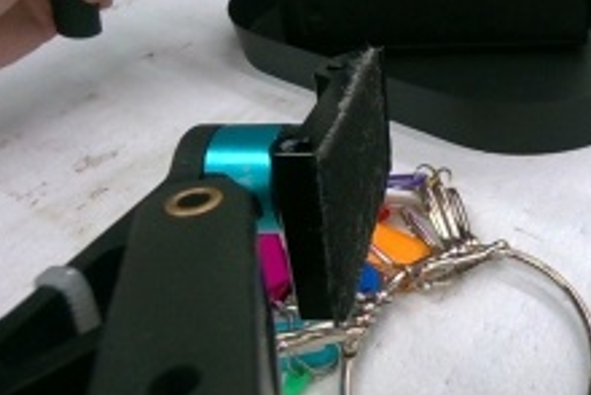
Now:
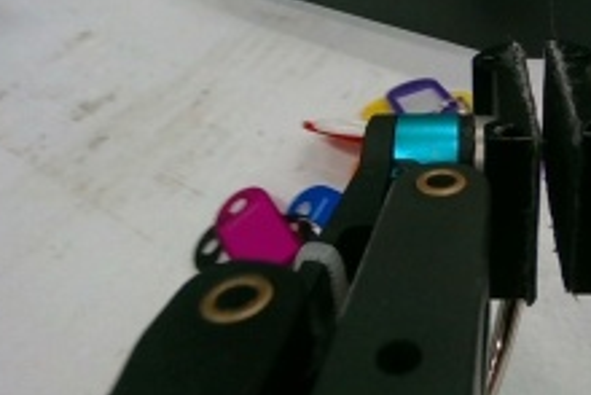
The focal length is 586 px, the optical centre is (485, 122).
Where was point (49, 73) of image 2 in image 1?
[53, 128]
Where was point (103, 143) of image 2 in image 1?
[104, 194]
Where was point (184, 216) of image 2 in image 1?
hidden
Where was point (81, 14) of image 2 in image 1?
[88, 78]
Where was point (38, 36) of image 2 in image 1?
[44, 93]
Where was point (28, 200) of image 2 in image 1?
[26, 239]
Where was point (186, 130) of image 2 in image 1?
hidden
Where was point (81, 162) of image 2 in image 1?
[81, 209]
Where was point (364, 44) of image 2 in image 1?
hidden
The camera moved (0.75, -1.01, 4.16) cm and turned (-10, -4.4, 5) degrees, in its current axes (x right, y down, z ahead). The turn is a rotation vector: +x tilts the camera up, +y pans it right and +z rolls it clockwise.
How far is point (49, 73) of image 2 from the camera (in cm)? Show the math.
Match in image 1: (53, 128)
Lens distortion: small
With the camera's turn undone = (53, 128) rotated by (10, 4.4, -5) degrees = (114, 62)
Parallax in x = 114 − 49 = 65 px
Pixels from centre = 114 − 485 = -371 px
Depth = (focal length × move right − pixels from centre × move ahead) ÷ parallax = (586 × 0.75 − (-371) × 4.16) ÷ 65 = (439.5 − (-1543.36)) ÷ 65 = 1982.86 ÷ 65 = 30.5 cm
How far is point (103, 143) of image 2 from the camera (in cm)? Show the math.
Match in image 1: (104, 194)
Lens distortion: small
With the camera's turn undone = (104, 194) rotated by (10, 4.4, -5) degrees = (171, 120)
Parallax in x = 171 − 103 = 68 px
Pixels from centre = 171 − 485 = -314 px
Depth = (focal length × move right − pixels from centre × move ahead) ÷ parallax = (586 × 0.75 − (-314) × 4.16) ÷ 68 = (439.5 − (-1306.24)) ÷ 68 = 1745.74 ÷ 68 = 25.7 cm
